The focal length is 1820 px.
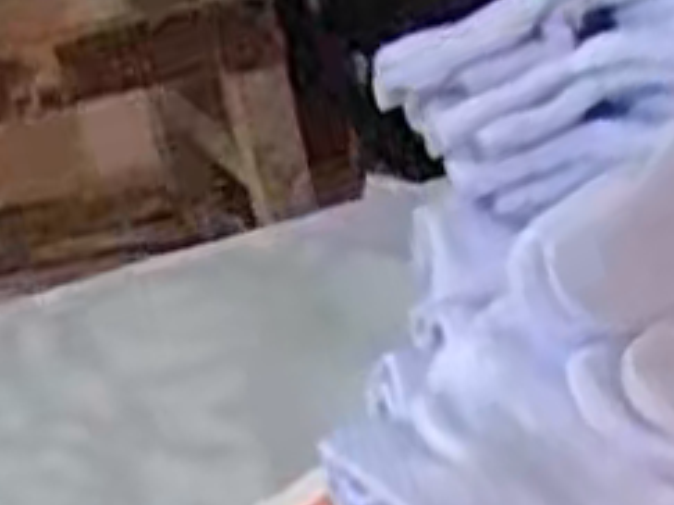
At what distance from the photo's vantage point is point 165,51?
162.9 cm

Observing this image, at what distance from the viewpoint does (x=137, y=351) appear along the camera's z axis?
2.029 feet

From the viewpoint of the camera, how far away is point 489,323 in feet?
1.102

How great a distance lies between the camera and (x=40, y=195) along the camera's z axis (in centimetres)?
178.2

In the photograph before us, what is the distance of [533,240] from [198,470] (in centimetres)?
25.1

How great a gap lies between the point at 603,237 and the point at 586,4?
71mm

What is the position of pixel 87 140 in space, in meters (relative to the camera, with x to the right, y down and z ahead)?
(-0.227, -0.103, 1.710)

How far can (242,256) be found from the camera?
677mm

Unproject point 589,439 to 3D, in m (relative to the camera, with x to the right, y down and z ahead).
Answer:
(0.043, 0.032, 0.305)

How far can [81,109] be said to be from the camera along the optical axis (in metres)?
1.658

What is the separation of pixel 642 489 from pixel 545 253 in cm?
5.0

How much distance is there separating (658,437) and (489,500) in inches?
1.19

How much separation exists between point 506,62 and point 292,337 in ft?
0.854

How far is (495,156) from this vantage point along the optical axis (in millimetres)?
361

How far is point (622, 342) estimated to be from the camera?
32.2 centimetres

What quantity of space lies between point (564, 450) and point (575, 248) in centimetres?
4.0

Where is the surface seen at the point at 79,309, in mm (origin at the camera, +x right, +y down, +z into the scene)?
(-88, 20, 643)

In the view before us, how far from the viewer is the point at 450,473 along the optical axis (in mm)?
306
